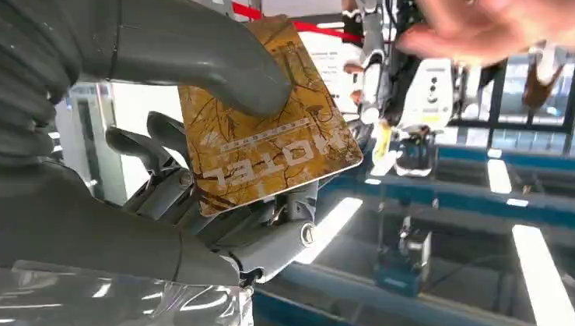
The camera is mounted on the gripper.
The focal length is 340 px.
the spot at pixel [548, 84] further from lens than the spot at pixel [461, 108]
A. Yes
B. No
A
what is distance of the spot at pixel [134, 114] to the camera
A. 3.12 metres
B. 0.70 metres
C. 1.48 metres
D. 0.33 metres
A
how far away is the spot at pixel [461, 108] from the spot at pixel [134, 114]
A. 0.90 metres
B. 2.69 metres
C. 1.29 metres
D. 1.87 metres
B
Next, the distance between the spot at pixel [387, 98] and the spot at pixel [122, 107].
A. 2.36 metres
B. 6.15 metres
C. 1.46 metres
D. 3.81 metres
A
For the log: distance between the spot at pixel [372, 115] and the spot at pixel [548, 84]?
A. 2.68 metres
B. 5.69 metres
A
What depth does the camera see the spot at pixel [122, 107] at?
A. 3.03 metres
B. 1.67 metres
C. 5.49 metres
A
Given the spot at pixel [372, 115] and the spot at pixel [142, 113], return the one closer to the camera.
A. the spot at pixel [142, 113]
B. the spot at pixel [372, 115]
B
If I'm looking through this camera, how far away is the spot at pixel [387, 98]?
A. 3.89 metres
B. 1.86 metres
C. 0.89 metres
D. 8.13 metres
B
